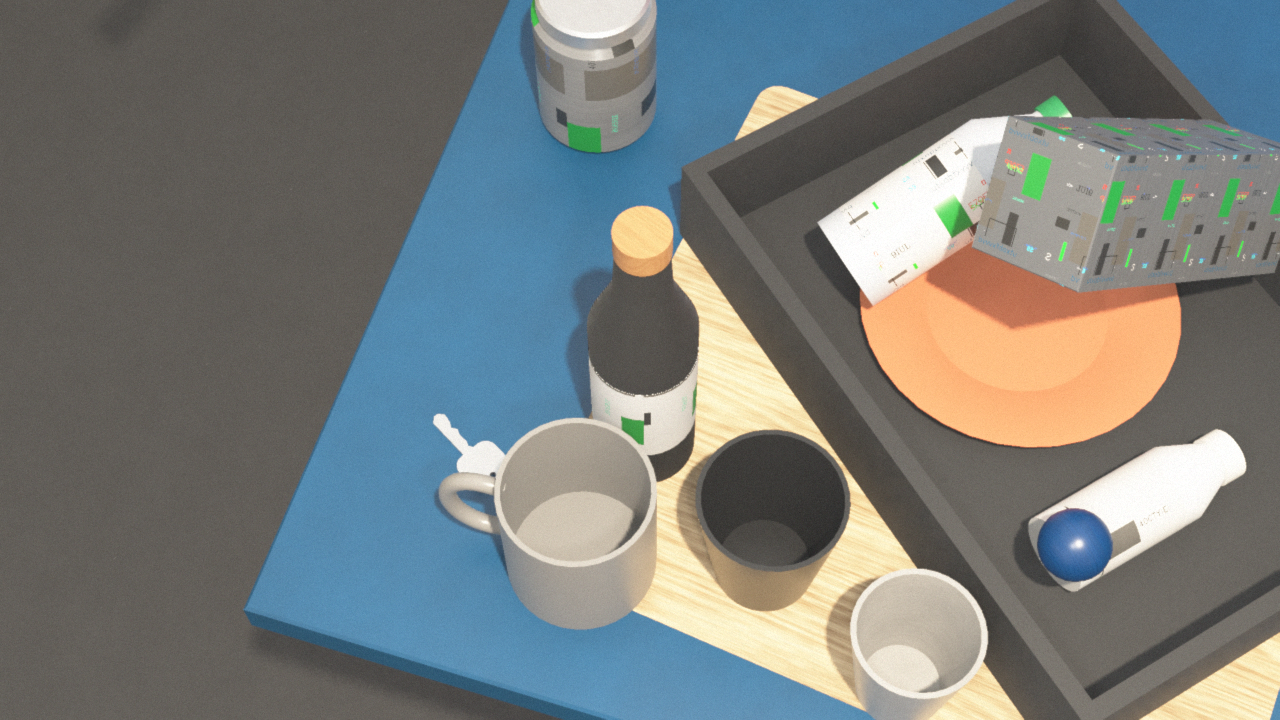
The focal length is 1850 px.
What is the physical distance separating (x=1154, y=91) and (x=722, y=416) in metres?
0.340

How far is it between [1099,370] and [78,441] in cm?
140.3

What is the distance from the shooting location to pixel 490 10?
8.043 feet

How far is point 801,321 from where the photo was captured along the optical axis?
3.458 ft

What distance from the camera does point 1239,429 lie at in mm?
1100

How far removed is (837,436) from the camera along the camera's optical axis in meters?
1.079

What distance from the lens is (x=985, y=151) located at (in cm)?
106.7

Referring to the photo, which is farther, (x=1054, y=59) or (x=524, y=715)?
(x=524, y=715)

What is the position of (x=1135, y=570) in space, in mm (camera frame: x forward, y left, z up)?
(1058, -284, -121)

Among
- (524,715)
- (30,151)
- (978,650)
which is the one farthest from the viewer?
(30,151)

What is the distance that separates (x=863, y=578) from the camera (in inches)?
41.73

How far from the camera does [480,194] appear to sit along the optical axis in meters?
1.186

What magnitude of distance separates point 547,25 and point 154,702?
1.168 m

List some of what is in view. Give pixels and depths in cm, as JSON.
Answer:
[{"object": "key", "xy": [472, 456], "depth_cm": 109.4}]

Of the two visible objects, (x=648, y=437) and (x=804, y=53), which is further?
(x=804, y=53)

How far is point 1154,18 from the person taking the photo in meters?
1.249

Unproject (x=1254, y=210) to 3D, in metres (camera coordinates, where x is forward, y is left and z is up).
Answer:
(1.048, -0.348, 0.085)

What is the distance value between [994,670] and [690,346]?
0.831 ft
